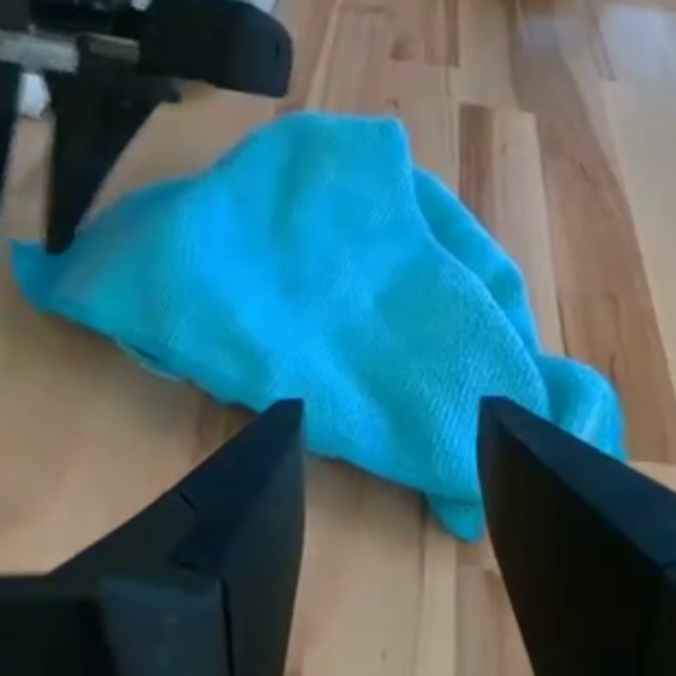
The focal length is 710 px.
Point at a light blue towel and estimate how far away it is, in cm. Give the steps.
Position in the image: (298, 274)
Endpoints: (162, 184), (619, 432)
Apparent size = sqrt((619 - 162)^2 + (432 - 184)^2) = 520 px
True size ≈ 18.7 cm
Distance from the camera = focal length * true size / apparent size = 710 * 18.7 / 520 = 25.5 cm
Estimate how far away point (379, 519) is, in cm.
24.0
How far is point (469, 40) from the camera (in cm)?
47.6
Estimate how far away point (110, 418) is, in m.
0.258
